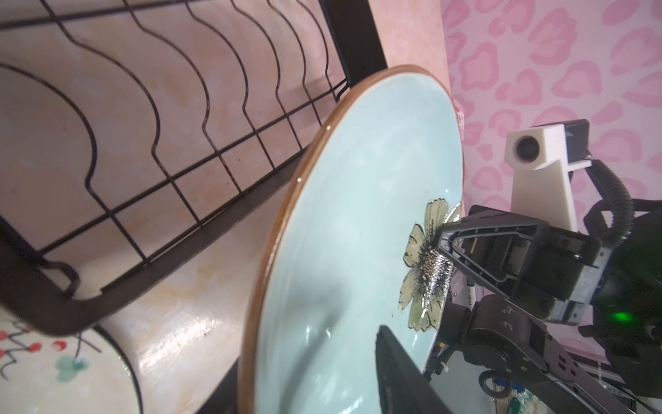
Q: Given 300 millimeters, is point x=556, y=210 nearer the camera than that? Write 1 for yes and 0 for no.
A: 1
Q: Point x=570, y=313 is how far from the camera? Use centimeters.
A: It's about 17.2 centimeters away.
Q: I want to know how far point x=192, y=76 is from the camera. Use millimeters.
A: Close to 164 millimeters.
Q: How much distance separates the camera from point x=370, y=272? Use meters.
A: The depth is 0.126 meters.
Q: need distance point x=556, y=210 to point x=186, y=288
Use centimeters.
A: About 30.3 centimeters apart.
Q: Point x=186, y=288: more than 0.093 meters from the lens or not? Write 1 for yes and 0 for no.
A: 1
